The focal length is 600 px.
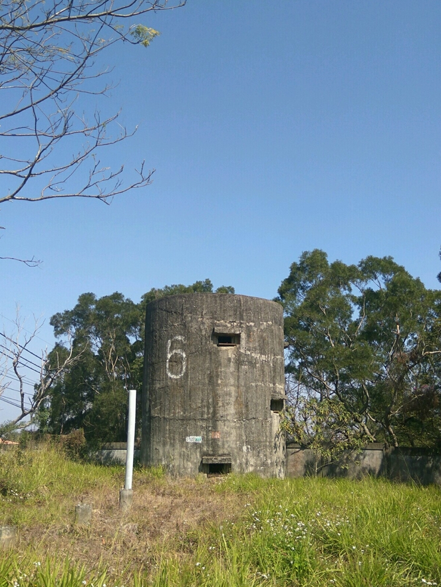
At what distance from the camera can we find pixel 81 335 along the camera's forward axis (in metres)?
29.3

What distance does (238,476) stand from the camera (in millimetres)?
10884

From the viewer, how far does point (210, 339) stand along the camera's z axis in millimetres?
11847

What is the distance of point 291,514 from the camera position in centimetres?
675

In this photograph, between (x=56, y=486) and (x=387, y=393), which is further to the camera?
(x=387, y=393)

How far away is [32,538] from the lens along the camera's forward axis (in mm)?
5635

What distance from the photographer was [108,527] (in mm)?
6485

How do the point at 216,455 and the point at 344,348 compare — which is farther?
the point at 344,348

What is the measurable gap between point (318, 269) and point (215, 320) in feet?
31.9

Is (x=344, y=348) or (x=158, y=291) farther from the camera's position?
(x=158, y=291)

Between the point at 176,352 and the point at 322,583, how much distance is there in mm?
7246

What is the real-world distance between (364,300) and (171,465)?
11372 millimetres

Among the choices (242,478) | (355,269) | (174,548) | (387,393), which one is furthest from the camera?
(355,269)

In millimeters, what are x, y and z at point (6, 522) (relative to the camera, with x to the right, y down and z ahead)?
(-2291, 2460, 6497)

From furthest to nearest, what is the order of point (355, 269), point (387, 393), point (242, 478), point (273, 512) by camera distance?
point (355, 269), point (387, 393), point (242, 478), point (273, 512)

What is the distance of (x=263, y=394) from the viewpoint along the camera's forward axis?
39.6 ft

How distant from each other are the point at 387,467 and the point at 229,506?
22.9 ft

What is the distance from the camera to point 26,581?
374cm

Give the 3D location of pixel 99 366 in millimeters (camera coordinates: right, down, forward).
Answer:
(-5681, 3456, 28377)

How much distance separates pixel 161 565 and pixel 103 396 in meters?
21.2

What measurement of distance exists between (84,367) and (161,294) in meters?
5.13

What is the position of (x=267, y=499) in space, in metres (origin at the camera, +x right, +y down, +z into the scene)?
(0.61, 2.68, 7.88)

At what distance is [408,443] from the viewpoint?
731 inches
